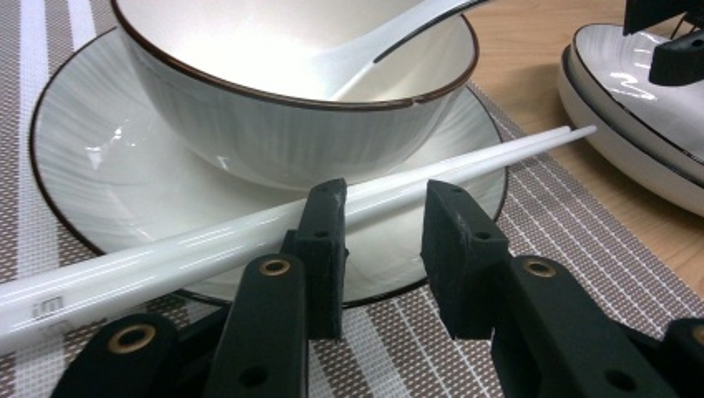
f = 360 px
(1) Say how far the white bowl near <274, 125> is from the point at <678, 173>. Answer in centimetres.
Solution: 19.5 centimetres
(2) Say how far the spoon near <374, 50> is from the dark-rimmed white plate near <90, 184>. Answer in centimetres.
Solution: 11.0 centimetres
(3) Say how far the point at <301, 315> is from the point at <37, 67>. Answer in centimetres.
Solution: 21.0 centimetres
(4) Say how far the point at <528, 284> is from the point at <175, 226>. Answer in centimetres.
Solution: 11.3 centimetres
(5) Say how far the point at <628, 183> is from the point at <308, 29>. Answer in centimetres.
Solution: 20.4 centimetres
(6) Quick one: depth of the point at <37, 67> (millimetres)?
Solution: 179 millimetres
